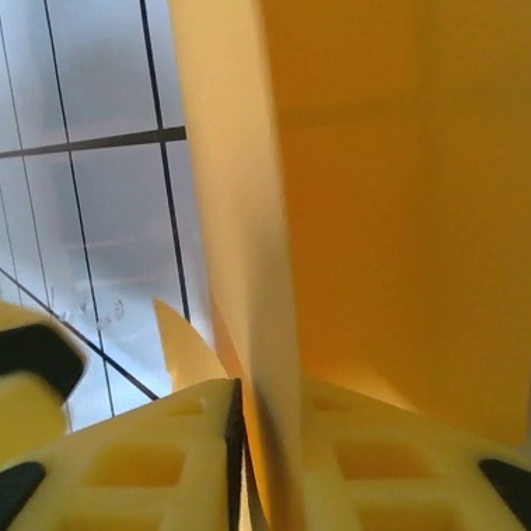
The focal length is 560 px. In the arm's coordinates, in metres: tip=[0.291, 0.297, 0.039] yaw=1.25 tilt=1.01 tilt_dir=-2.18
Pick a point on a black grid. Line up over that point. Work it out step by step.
Black grid: at (161, 135)
Going straight down, the gripper lands at: (372, 360)
Error right in the image ≈ -0.087 m
Error up in the image ≈ 0.036 m
Image right, in the arm's axes = (cos(yaw), sin(yaw)) = (cos(1.25), sin(1.25)) = (0.315, 0.949)
Image up, in the arm's axes = (-sin(yaw), cos(yaw)) = (-0.949, 0.315)
Move = error right * image right + error up * image up = -0.087 * (0.315, 0.949) + 0.036 * (-0.949, 0.315) = (-0.062, -0.071) m
Target = tip + move = (0.291, 0.297) + (-0.062, -0.071) = (0.229, 0.226) m
Distance to move = sqrt((-0.062)^2 + (-0.071)^2) = 0.094 m
Lined up already (within 0.02 m)? 0.094 >= 0.02, so no
